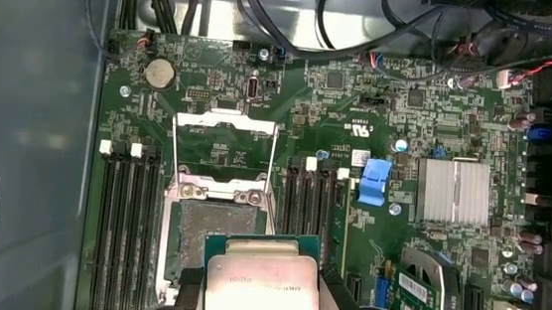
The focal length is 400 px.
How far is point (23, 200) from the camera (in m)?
0.19
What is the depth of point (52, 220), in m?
0.22
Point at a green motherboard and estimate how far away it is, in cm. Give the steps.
Position in the image: (338, 114)
Edges: (91, 173), (524, 221)
Size in pixels = sqrt((524 - 91)^2 + (221 - 173)^2) = 436 px
Actual size ≈ 30.0 cm
Depth = focal length * actual size / size in pixels = 400 * 30.0 / 436 = 27.5 cm
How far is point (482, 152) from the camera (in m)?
0.27
